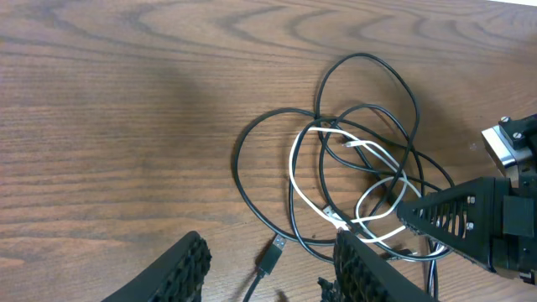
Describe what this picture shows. Black and white cables lie in a loose tangle on a brown wood-grain surface, with black gripper parts at the right and bottom edges.
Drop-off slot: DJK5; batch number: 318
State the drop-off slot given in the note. The drop-off slot is DJK5.
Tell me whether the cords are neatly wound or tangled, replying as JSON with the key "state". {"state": "tangled"}
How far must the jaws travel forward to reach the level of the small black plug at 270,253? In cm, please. 12.6 centimeters
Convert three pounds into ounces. Three pounds is 48 ounces.
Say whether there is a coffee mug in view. No, there's no mug.
